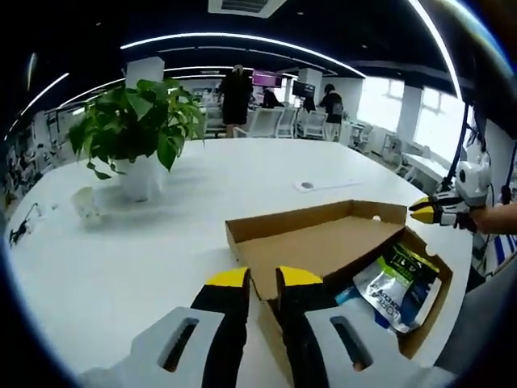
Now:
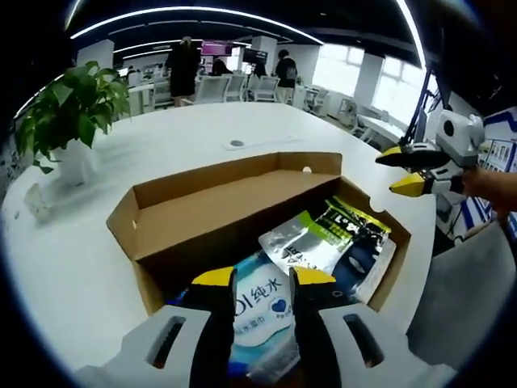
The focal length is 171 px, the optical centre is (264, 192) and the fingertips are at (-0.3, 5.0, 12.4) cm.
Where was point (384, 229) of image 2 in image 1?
[434, 270]
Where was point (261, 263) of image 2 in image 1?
[349, 297]
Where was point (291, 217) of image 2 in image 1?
[372, 261]
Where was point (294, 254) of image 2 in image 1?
[376, 290]
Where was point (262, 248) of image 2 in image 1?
[355, 286]
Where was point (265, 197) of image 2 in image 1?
[353, 245]
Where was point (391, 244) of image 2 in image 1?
[438, 281]
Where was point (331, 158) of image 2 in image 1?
[399, 210]
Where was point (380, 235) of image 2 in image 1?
[431, 274]
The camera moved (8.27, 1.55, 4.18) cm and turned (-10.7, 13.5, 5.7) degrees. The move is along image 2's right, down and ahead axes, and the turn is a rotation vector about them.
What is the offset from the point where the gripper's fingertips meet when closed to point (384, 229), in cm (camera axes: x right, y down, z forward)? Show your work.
In image 1: (434, 270)
Lens distortion: too large to triangulate
Depth by eye ≈ 19.7 cm
Right of the camera ≈ 17.3 cm
Down from the camera ≈ 5.4 cm
From the fingertips = (right, down, depth) − fingertips = (17.3, 5.4, 19.7) − (-0.3, 5.0, 12.4) = (17.6, 0.4, 7.3) cm
Between the fingers? no
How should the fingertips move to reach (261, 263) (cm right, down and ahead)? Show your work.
In image 1: (349, 297)
Lens distortion: too large to triangulate
Depth by eye ≈ 17.8 cm
Right of the camera ≈ -0.3 cm
Down from the camera ≈ 7.8 cm
From the fingertips = (right, down, depth) − fingertips = (-0.3, 7.8, 17.8) − (-0.3, 5.0, 12.4) = (0.0, 2.8, 5.4) cm
Between the fingers? no
